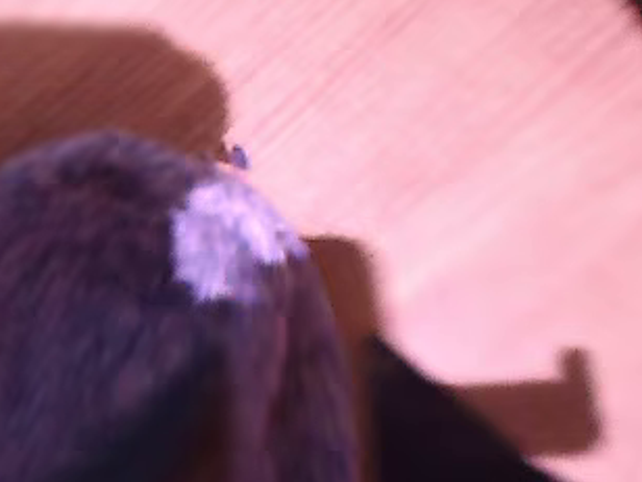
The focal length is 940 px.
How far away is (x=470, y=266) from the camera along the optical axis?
0.195 m

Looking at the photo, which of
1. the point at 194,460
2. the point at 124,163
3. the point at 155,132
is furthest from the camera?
the point at 155,132

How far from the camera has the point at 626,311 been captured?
0.652 ft

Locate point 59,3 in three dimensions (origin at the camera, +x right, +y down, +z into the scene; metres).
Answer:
(-0.054, -0.049, 0.188)

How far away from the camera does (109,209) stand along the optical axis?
16.6cm

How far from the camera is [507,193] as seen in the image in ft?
0.650

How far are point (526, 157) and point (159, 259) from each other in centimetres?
8.3

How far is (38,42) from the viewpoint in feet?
0.612

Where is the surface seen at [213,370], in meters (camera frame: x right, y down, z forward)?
(-0.014, 0.016, 0.120)

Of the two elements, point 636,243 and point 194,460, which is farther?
point 636,243

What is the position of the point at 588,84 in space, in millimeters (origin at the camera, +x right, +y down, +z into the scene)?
(57, -34, 205)

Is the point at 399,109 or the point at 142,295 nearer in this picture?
the point at 142,295

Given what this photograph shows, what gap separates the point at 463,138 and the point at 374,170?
0.021 metres

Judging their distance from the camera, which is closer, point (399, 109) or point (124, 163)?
point (124, 163)

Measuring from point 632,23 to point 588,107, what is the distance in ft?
0.074

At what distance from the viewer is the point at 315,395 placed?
18.1 centimetres

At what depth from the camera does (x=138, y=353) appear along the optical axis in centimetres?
16.5

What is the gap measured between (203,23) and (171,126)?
23mm

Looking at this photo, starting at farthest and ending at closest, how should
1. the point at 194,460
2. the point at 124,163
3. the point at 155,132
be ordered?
1. the point at 155,132
2. the point at 124,163
3. the point at 194,460

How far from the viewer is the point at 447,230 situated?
0.195 m

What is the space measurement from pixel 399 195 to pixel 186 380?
8.8 cm

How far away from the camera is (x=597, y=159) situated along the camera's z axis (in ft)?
0.664

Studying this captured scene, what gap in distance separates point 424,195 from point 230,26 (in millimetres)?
54
